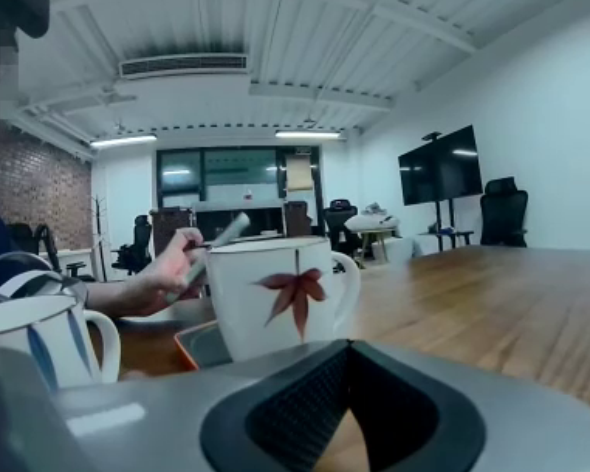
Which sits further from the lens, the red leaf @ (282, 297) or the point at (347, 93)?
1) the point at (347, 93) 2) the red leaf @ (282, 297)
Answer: 1
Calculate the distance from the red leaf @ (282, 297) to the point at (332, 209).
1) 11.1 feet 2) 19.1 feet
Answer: 1
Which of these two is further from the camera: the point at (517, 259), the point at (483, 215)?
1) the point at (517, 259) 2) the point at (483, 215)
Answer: 2
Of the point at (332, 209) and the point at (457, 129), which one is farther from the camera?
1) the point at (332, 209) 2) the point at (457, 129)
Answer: 1
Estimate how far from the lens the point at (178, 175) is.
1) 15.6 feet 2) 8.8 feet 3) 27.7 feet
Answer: 1
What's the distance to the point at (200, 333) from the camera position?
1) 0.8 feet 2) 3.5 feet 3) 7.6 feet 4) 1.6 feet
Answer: 1
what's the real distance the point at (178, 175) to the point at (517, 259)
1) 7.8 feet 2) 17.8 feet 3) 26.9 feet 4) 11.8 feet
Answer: 2
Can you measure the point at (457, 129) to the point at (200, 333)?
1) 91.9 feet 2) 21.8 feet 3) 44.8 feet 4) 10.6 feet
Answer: 4
